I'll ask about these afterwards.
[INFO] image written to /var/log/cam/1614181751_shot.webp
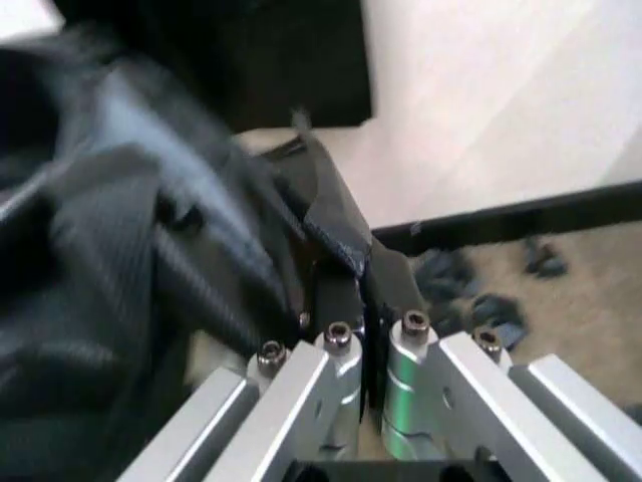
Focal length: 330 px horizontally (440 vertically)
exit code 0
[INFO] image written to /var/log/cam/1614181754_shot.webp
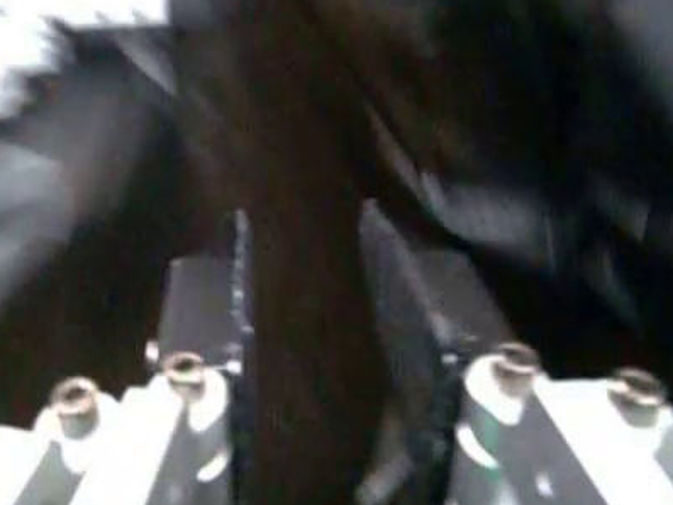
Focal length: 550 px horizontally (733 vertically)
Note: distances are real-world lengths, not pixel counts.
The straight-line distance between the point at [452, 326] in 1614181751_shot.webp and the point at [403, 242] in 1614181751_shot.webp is 0.119 m.
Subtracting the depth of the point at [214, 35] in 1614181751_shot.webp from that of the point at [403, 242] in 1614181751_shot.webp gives 0.173 m.
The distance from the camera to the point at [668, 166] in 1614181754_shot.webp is 0.295 m.
